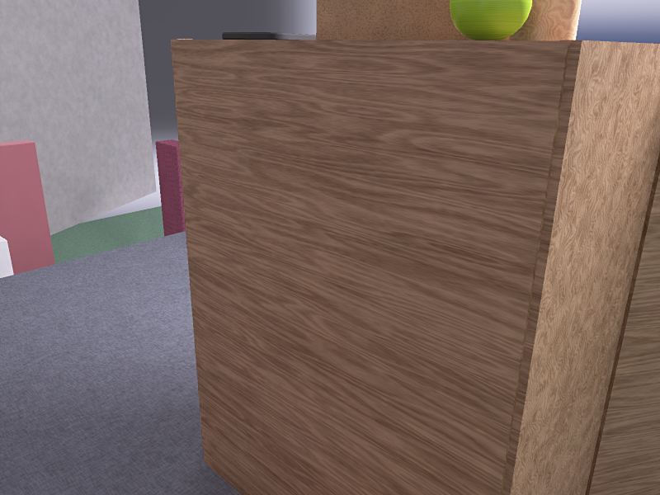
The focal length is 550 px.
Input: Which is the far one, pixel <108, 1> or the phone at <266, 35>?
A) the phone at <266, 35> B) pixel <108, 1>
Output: B
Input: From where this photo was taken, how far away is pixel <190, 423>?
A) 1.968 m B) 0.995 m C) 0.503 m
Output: B
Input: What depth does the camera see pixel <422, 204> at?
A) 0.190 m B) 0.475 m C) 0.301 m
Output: B
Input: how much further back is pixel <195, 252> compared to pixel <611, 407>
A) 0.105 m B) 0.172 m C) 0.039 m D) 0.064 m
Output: A
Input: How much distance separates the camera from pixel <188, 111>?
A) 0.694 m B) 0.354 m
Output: A
